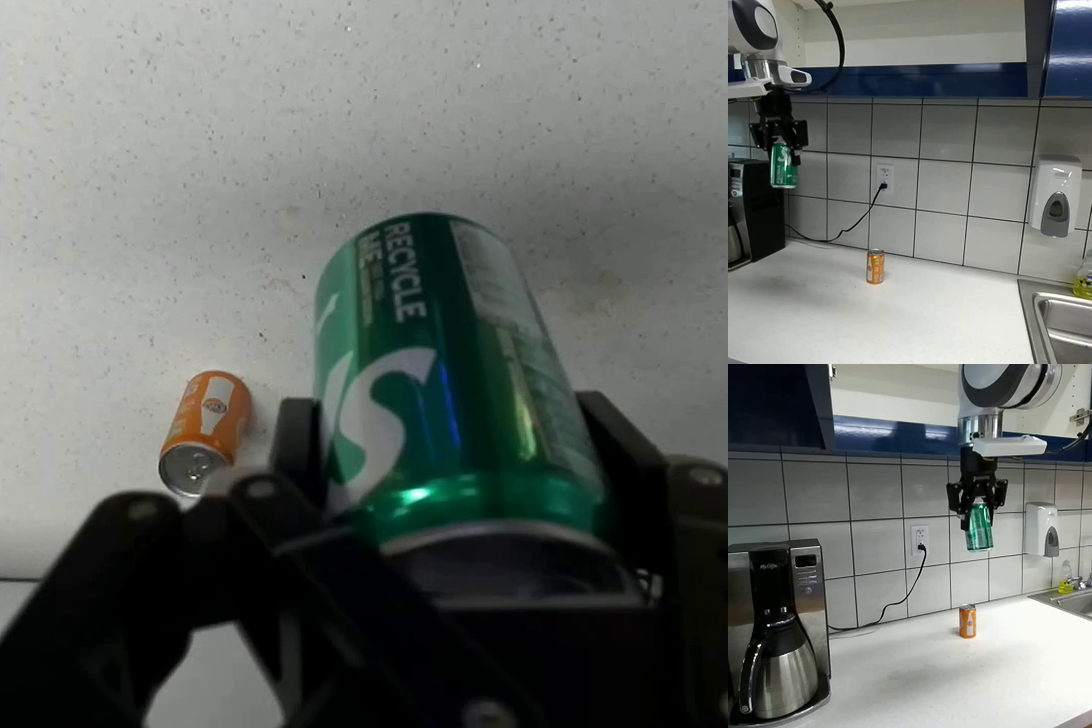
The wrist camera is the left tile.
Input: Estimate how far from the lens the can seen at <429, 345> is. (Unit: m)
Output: 0.138
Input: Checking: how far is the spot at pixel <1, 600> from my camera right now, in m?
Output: 0.719
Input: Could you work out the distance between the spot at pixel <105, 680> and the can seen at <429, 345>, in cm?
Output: 7.9
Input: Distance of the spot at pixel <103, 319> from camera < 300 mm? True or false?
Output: false
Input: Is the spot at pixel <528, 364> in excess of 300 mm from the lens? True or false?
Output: false
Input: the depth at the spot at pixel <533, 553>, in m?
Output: 0.116
